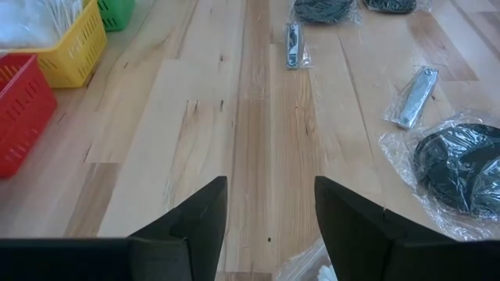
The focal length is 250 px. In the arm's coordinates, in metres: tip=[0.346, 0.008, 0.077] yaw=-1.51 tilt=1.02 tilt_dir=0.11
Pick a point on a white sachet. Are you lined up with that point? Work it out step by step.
White sachet: pixel (313, 264)
Spot straight below the gripper: (275, 247)
Gap right in the picture: about 0.025 m
Gap up in the picture: about -0.012 m
Picture right, in the arm's axes = (cos(yaw), sin(yaw)) = (cos(-1.51), sin(-1.51)) = (0.061, -0.998)
Picture up, in the arm's axes = (-sin(yaw), cos(yaw)) = (0.998, 0.061)
Move = gap right * picture right + gap up * picture up = 0.025 * (0.061, -0.998) + (-0.012) * (0.998, 0.061) = (-0.010, -0.026) m
Target = tip + move = (0.346, 0.008) + (-0.010, -0.026) = (0.336, -0.018) m
Distance to move = sqrt((-0.010)^2 + (-0.026)^2) = 0.028 m
Lined up (within 0.02 m)? 0.028 >= 0.02, so no
